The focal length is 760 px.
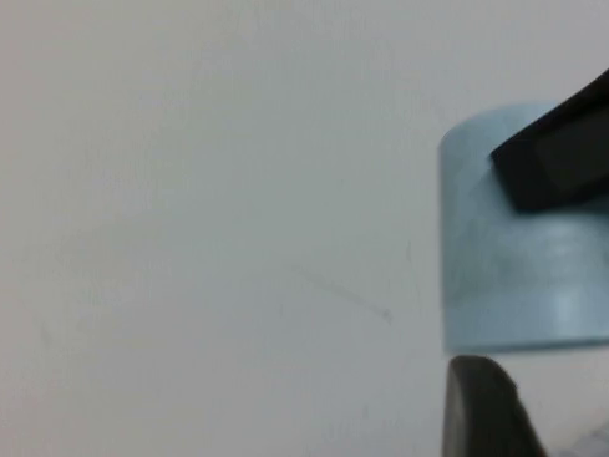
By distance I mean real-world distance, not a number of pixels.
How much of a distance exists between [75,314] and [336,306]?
0.201 m

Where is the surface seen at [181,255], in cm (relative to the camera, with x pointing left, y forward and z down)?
(8.6, 52.8, 1.9)

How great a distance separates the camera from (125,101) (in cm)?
48.7

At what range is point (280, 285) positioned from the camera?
22.37 inches

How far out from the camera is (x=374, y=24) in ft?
1.852

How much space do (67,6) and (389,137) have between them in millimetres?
252

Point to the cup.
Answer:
(553, 273)

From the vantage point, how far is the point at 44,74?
0.462 meters

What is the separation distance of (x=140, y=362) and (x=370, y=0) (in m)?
0.310

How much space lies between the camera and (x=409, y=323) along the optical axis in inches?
24.71

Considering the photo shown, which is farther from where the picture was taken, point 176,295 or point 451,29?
point 451,29

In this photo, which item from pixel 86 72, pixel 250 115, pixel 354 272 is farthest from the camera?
pixel 354 272

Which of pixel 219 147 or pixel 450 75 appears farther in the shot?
pixel 450 75

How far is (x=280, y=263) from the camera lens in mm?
565

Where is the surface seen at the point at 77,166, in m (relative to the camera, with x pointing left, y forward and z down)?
(0.144, 0.480, -0.040)

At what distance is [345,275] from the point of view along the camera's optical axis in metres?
0.593

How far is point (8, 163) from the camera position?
0.460 m

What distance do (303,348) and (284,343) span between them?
0.017 m
